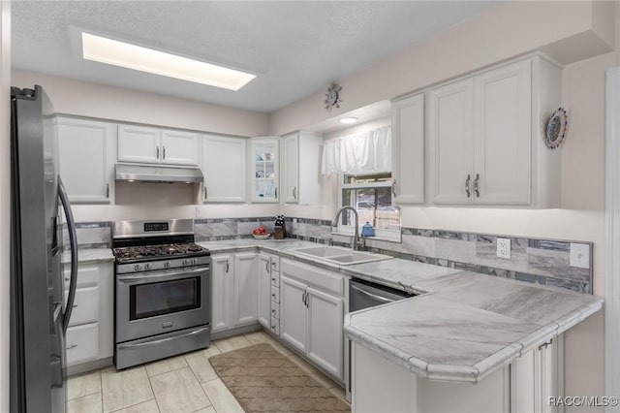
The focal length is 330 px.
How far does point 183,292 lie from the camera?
3.10 metres

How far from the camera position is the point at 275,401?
234 cm

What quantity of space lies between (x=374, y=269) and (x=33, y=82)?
326 centimetres

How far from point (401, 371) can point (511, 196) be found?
1.18 m

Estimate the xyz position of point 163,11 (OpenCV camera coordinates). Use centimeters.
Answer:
(-87, -116, 195)

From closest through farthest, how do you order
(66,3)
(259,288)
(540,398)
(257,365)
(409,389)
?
(409,389), (540,398), (66,3), (257,365), (259,288)

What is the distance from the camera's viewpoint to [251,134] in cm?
409

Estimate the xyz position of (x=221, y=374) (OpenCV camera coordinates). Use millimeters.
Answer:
(-722, 1369, 2682)

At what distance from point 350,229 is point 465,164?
5.38 ft

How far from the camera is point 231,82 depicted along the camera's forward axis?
130 inches

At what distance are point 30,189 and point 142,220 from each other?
237 cm

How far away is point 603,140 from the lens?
168 centimetres

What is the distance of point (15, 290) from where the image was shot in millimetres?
1180

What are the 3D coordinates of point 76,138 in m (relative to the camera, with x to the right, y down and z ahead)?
(-2.15, -0.63, 3.03)

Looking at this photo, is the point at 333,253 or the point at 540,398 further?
the point at 333,253

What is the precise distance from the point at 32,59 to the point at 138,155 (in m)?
1.06

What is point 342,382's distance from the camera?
2.41m

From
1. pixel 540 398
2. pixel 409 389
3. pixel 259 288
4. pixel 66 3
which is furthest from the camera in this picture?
pixel 259 288

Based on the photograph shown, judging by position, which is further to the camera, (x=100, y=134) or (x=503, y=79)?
(x=100, y=134)

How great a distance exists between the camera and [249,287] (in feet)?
11.5

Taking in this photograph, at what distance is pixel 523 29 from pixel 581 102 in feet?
1.63

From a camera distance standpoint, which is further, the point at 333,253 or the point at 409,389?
the point at 333,253

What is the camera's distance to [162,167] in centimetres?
341
